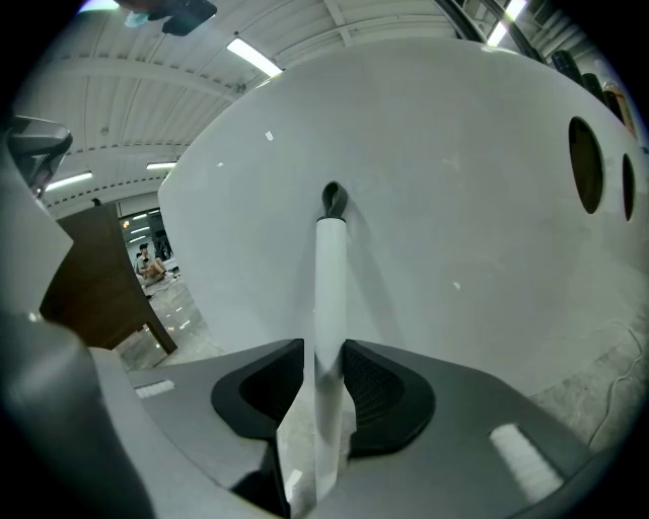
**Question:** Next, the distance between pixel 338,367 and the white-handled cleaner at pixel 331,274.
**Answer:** 3in

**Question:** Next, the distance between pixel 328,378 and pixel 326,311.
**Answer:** 2in

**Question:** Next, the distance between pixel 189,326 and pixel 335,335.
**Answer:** 42in

